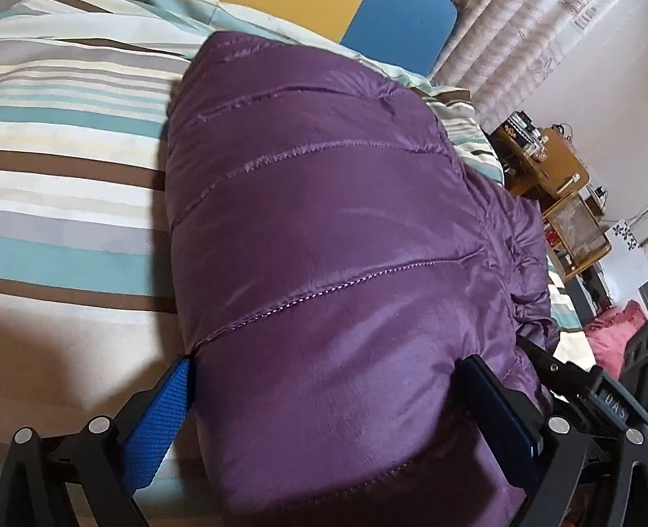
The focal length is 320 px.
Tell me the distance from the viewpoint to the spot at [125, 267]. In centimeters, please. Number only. 13.7
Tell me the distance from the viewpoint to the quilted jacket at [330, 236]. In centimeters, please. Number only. 10.9
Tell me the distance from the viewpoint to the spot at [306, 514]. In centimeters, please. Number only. 7.3
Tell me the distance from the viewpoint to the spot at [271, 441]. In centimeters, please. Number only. 8.2
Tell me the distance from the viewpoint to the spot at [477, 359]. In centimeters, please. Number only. 9.7
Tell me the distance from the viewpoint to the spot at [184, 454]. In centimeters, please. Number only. 10.5
